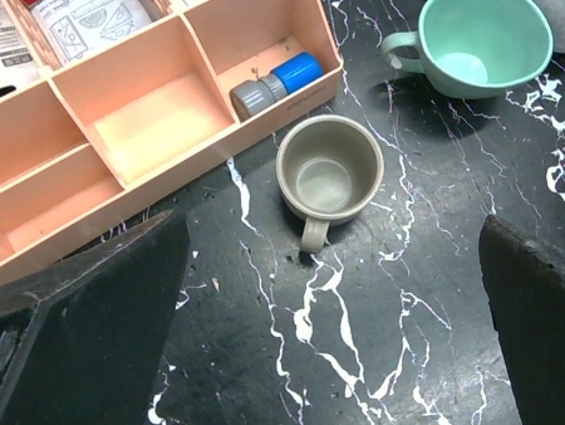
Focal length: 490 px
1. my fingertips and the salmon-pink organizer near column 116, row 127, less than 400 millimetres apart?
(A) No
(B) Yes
(B) Yes
